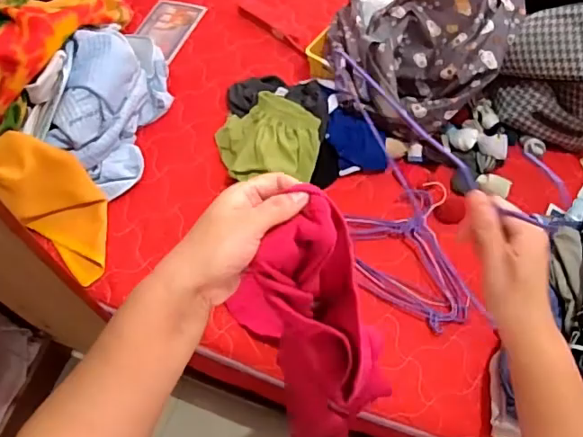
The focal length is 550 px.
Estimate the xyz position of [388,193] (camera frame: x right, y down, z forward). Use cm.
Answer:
(23.2, -5.9, 130.4)

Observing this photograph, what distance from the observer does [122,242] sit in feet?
4.283

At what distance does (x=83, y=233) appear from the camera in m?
1.289

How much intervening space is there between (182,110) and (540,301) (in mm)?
1213

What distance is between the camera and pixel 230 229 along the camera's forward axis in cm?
40.3

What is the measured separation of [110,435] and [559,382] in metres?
0.343

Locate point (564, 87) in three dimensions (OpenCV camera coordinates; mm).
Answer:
(677, -311, 1211)

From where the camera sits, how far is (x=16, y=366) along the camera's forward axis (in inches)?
54.93

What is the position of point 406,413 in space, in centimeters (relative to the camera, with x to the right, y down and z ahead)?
(24.7, 40.5, 108.9)

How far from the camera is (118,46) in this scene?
130.5cm

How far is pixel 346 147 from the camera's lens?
4.308 ft

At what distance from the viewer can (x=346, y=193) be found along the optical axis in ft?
4.363

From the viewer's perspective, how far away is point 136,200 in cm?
134.3

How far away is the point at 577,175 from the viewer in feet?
4.202
